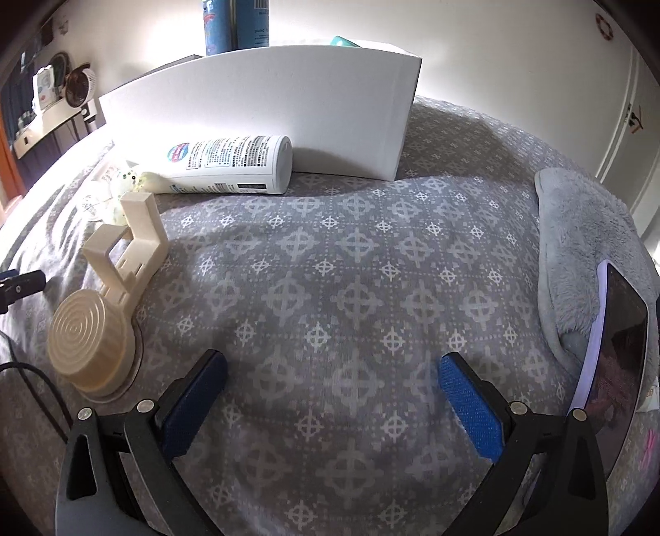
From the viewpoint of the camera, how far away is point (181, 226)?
0.568 feet

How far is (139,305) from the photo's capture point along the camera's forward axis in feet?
0.437

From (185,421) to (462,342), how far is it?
139 millimetres

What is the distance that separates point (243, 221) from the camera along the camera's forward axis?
175 millimetres

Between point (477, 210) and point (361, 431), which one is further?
point (477, 210)

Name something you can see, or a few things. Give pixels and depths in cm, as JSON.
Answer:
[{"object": "white container", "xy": [288, 111], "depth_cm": 15.9}]

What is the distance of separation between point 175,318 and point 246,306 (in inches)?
1.82

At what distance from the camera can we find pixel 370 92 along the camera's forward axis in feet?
0.455

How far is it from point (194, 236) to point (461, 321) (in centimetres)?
18.8

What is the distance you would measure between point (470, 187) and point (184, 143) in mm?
269

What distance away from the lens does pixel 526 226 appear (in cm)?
18.2

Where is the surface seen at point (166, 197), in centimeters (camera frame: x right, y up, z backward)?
(-15.1, 7.7, -19.7)

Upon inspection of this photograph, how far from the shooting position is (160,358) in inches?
4.59

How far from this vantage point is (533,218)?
0.190 meters

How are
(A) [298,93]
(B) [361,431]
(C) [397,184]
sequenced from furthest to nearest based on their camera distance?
(C) [397,184] > (A) [298,93] > (B) [361,431]

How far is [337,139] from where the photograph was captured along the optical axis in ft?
0.585

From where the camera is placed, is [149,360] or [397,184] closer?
[149,360]

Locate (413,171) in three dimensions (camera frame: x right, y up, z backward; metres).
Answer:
(0.085, 0.103, -0.216)
